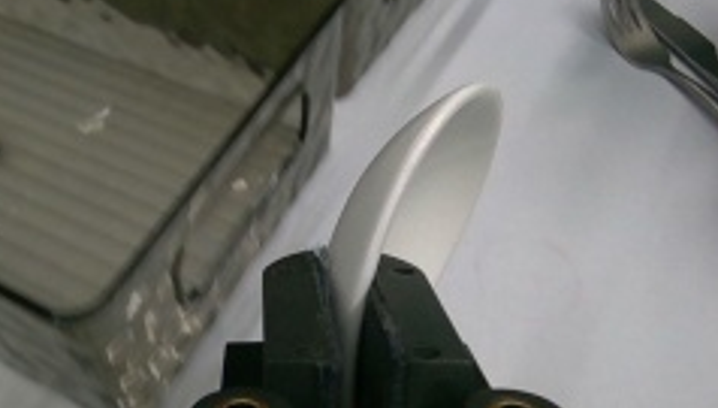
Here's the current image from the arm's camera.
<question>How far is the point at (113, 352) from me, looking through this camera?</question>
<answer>162 millimeters.</answer>
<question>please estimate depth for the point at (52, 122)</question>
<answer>284 millimeters.</answer>
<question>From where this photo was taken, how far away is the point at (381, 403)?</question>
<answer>79 millimeters.</answer>
